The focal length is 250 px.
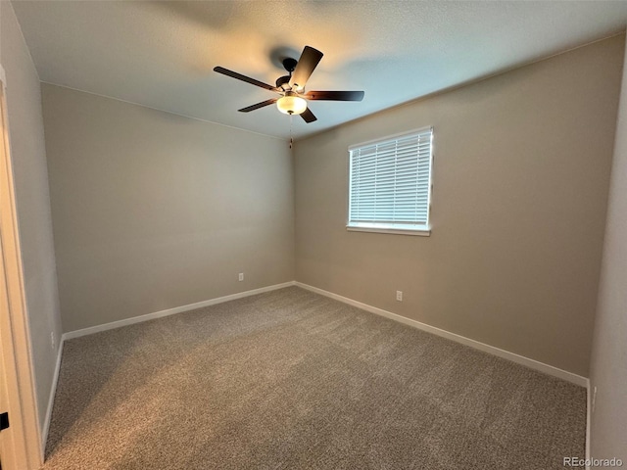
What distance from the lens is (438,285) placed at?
268 centimetres

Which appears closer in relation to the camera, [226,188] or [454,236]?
[454,236]

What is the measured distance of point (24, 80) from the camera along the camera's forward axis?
5.82 feet

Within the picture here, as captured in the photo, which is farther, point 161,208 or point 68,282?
point 161,208

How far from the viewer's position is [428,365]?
2.16 meters

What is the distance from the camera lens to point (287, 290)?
4273 mm

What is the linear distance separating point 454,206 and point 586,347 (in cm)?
145

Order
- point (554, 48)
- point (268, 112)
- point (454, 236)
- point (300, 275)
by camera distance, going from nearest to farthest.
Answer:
point (554, 48), point (454, 236), point (268, 112), point (300, 275)

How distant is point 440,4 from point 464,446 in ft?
8.37

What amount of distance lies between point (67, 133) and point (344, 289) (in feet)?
12.0

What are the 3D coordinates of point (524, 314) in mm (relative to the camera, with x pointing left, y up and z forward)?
(-1819, -688, 2146)

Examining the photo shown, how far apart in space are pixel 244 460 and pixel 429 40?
2877mm

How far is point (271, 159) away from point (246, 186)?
0.66 m

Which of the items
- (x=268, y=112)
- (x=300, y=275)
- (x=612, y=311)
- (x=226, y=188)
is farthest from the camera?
(x=300, y=275)

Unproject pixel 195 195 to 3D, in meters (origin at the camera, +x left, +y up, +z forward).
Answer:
(1.61, 0.54, 3.39)

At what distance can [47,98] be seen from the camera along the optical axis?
7.85ft

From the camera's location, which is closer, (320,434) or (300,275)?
(320,434)

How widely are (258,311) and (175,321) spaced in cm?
99

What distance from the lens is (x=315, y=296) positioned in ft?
13.0

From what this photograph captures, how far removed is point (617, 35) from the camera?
166 centimetres

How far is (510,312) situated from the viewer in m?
2.22

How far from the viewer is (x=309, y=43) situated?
5.92 feet

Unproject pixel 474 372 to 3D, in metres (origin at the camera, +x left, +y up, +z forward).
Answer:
(-1.33, -1.14, 2.06)
